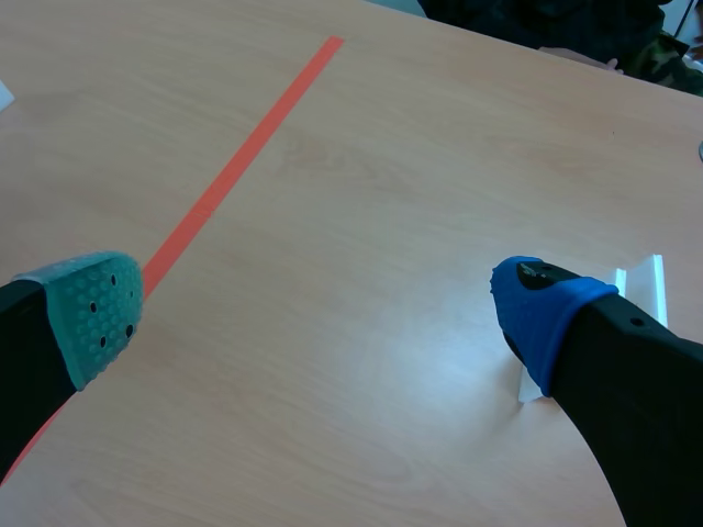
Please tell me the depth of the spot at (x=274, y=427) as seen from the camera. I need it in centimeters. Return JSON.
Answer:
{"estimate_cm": 31.1}
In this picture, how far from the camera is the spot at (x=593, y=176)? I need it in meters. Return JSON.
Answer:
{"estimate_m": 0.452}
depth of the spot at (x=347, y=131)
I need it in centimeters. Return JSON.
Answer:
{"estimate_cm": 46.3}
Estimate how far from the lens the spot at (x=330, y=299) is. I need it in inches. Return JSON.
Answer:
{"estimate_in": 14.3}
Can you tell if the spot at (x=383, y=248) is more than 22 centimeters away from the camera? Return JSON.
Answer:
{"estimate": true}
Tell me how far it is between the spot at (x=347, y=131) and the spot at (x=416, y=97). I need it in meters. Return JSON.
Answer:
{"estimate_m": 0.100}
